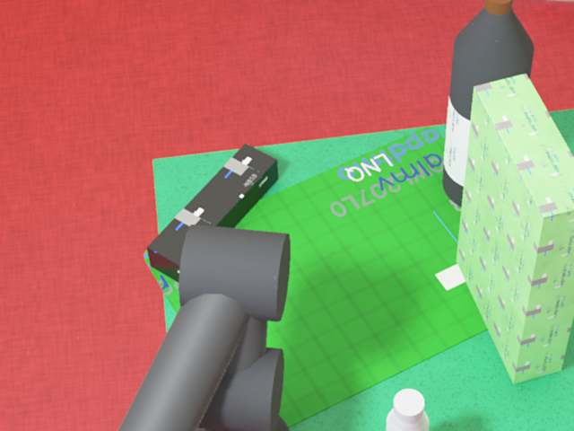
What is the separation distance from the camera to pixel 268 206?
5.346ft

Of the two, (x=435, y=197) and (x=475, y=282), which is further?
(x=435, y=197)

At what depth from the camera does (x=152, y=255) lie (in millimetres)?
1555

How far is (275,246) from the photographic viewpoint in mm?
1227

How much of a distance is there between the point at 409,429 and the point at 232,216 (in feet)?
1.300

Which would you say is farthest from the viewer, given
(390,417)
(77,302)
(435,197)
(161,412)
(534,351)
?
(77,302)

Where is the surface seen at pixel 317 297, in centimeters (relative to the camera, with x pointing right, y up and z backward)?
(3.6, -9.5, -154.3)

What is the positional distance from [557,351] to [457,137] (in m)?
0.273

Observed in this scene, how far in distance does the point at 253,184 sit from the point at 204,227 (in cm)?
35.3

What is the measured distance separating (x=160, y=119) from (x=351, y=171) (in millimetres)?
1252

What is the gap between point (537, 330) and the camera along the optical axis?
4.546 feet

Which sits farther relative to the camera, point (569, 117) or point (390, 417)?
point (569, 117)

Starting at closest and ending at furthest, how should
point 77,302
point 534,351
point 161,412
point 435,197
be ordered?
point 161,412 → point 534,351 → point 435,197 → point 77,302

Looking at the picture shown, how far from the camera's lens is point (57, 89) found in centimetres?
292.0

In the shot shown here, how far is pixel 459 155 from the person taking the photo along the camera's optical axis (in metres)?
1.550

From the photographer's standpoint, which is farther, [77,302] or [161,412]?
[77,302]

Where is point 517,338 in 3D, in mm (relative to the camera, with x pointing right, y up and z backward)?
(243, -130, -1405)

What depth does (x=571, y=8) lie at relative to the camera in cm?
301.3

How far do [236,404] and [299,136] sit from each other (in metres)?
1.592

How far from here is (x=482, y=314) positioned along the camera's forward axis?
1.514 meters

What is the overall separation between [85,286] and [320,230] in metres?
1.082

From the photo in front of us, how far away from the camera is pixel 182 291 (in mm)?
1231

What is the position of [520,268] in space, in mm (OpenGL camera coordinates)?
(234, -53, -1332)
